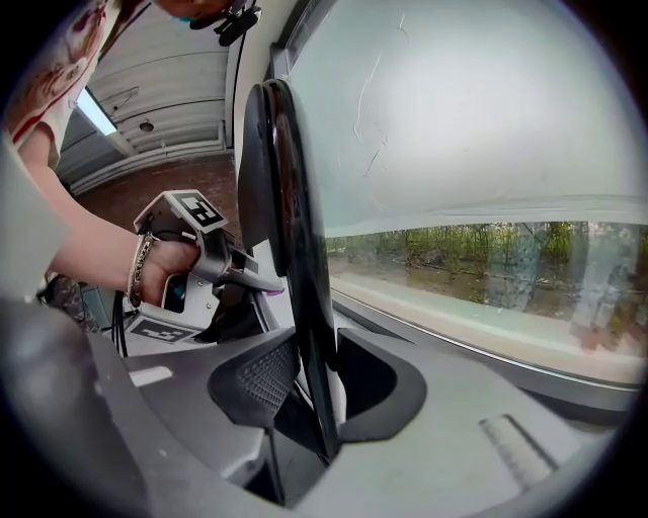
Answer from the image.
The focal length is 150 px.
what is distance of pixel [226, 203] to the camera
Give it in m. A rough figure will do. It's 2.31 metres away.
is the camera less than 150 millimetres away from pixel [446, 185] no
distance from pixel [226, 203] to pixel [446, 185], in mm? Approximately 2901 millimetres.
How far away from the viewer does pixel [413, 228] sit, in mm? Its depth is about 395 millimetres.
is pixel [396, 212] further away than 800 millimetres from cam no
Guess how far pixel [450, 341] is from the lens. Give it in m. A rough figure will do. Approximately 0.31 metres.
